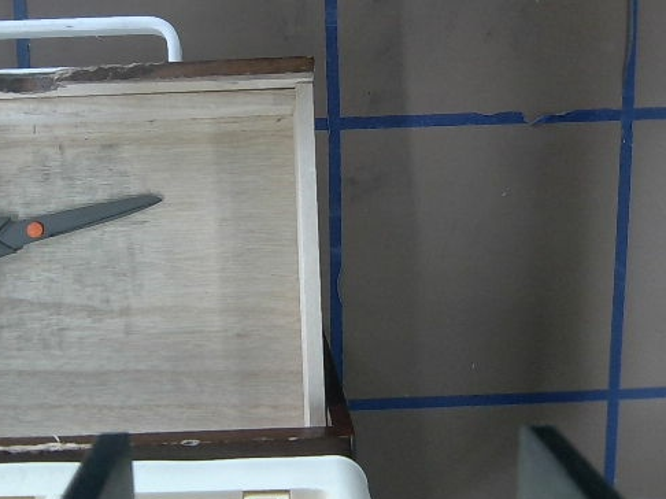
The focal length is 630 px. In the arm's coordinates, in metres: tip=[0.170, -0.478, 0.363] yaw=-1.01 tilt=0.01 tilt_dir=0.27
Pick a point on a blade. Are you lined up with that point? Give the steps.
Blade: pixel (19, 232)
Where the gripper would land: (293, 269)
Gap right in the picture ~ -0.173 m
Gap up in the picture ~ 0.028 m
Picture right, in the arm's axes = (cos(yaw), sin(yaw)) = (cos(-1.01), sin(-1.01)) = (0.532, -0.847)
Picture up, in the arm's axes = (-sin(yaw), cos(yaw)) = (0.847, 0.532)
Move = gap right * picture right + gap up * picture up = -0.173 * (0.532, -0.847) + 0.028 * (0.847, 0.532) = (-0.068, 0.161) m
Target = tip + move = (0.170, -0.478) + (-0.068, 0.161) = (0.102, -0.317) m
Length of the move = sqrt((-0.068)**2 + 0.161**2) = 0.175 m
Lined up (within 0.02 m)? 0.175 >= 0.02, so no
